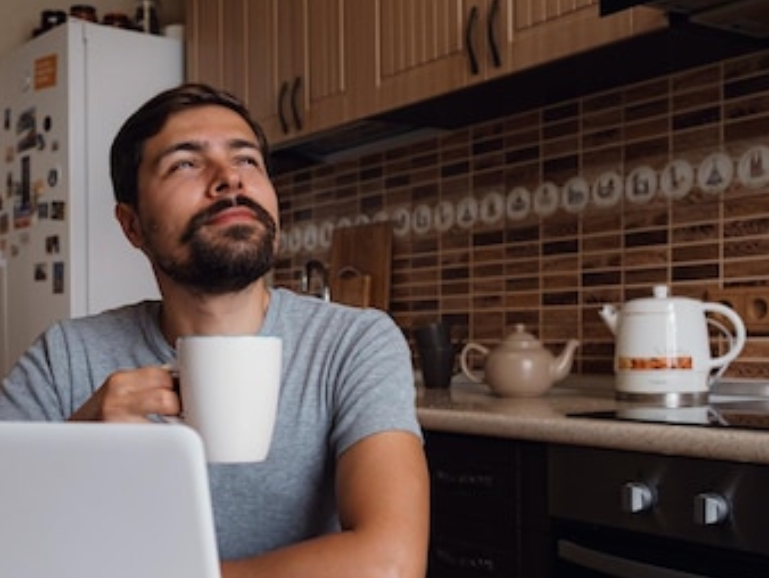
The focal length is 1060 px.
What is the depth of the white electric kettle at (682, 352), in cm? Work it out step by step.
Opposite edges: (607, 328), (746, 328)
Real size: about 24.8 cm
Size in the image = 746 - 607 = 139 px
Distance from the camera = focal length * real size / size in the image = 1060 * 24.8 / 139 = 189.1 cm
